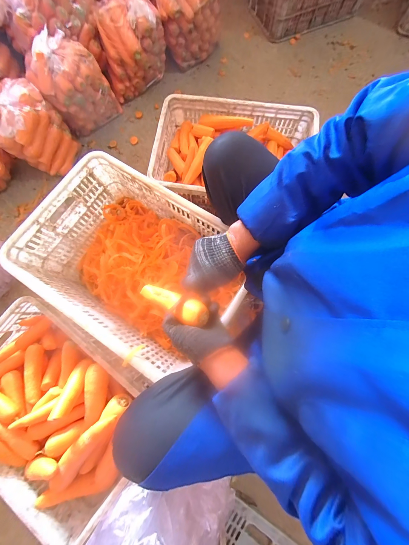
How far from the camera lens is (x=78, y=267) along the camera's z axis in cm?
86.0

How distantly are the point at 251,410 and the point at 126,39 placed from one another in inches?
52.70

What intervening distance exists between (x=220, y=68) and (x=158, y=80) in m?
0.34

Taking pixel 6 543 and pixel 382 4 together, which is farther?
pixel 382 4

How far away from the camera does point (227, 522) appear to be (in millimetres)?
704

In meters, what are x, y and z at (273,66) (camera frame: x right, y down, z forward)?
(0.353, -1.058, 1.073)

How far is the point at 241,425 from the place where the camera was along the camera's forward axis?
11.75 inches

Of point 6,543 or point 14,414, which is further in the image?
point 6,543

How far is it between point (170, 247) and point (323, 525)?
0.65 metres

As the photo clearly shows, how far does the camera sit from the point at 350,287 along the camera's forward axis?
203 millimetres

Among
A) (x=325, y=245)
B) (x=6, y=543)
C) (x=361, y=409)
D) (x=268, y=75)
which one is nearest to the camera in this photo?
(x=361, y=409)

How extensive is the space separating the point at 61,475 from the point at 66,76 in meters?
1.23

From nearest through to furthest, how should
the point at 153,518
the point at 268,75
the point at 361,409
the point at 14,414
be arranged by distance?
1. the point at 361,409
2. the point at 153,518
3. the point at 14,414
4. the point at 268,75

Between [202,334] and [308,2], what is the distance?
170.1cm

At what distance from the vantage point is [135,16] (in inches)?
32.23

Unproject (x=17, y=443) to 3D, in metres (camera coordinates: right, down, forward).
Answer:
(-0.465, 0.424, 0.555)

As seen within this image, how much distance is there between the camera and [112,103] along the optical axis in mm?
1004

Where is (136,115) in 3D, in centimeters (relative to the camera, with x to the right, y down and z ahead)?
(-33.0, -76.7, 103.6)

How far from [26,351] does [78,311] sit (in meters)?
0.23

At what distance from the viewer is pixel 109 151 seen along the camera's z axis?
3.399ft

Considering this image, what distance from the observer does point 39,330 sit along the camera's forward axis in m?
0.68

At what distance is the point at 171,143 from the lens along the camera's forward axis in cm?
79.0

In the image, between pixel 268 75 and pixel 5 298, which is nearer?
pixel 5 298
